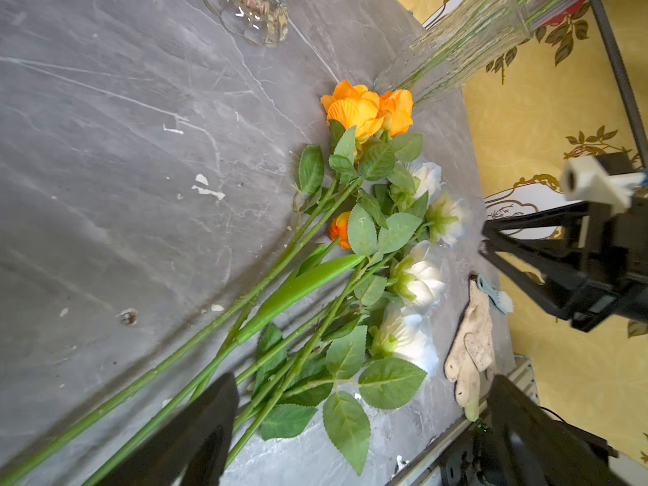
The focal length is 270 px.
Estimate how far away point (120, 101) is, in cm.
18.9
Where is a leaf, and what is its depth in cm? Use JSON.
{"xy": [347, 424], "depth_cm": 21.0}
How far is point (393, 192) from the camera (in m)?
0.352
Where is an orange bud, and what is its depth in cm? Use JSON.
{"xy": [339, 225], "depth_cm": 28.0}
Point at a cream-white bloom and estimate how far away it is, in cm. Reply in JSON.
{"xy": [404, 335], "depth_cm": 27.0}
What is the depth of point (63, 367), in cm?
14.7
